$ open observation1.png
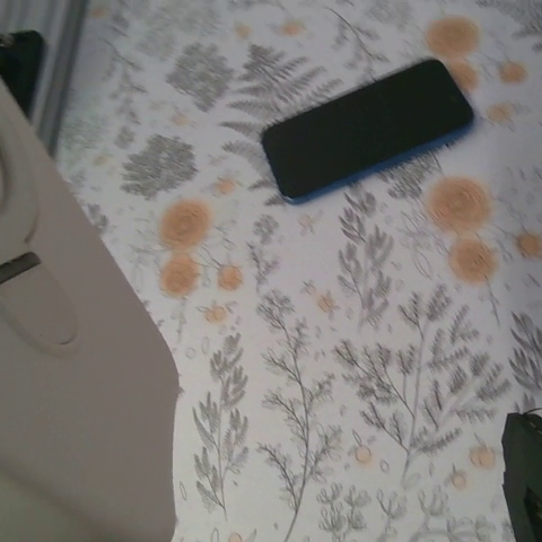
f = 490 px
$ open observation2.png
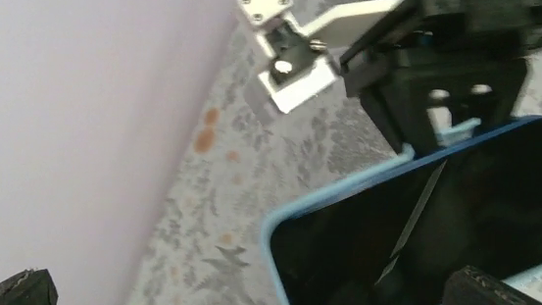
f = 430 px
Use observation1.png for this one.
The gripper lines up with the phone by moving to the right.
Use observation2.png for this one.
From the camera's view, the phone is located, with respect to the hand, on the right.
